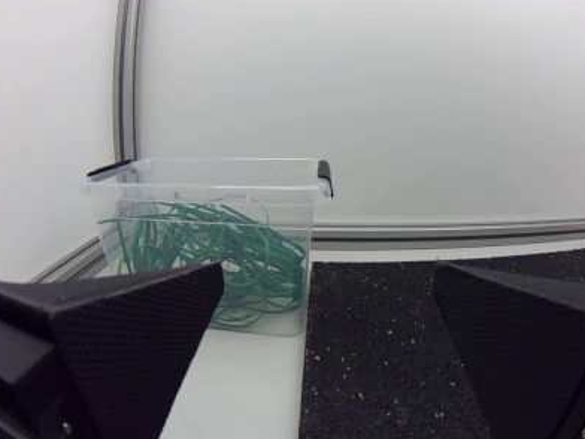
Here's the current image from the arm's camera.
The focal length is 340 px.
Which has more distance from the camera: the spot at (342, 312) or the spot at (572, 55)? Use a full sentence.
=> Of the two, the spot at (572, 55) and the spot at (342, 312), the farther is the spot at (572, 55).
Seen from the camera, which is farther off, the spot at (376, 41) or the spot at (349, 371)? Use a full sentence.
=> Between the spot at (376, 41) and the spot at (349, 371), the greater distance from the camera belongs to the spot at (376, 41).
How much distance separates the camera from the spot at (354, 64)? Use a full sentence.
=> The camera is separated from the spot at (354, 64) by 55.3 cm.
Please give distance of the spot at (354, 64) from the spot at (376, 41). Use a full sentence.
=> The 3D distance between the spot at (354, 64) and the spot at (376, 41) comes to 6.3 cm.
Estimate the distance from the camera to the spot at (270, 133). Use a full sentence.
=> The spot at (270, 133) has a depth from the camera of 60.7 cm.
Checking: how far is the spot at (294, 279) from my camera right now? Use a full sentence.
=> The spot at (294, 279) is at a depth of 34.0 cm.
